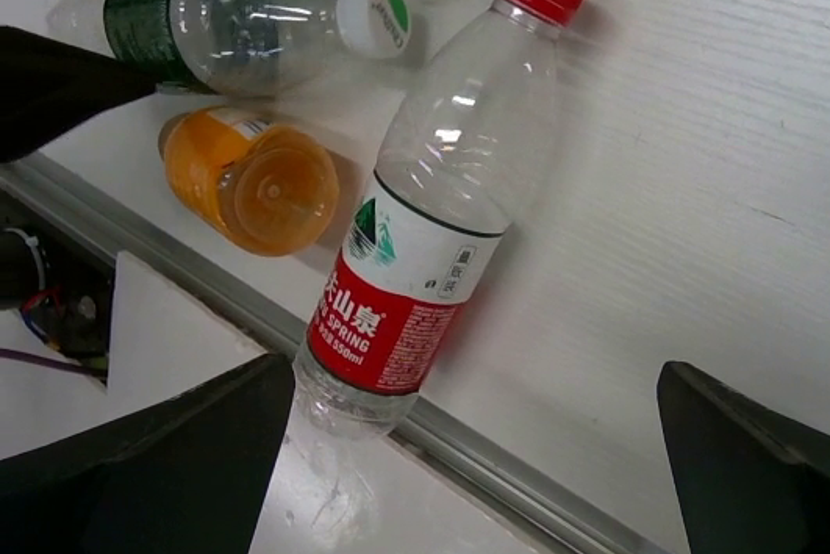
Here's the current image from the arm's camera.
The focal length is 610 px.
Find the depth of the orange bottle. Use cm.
28.5
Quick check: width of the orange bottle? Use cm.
5.8
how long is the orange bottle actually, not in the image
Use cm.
9.3
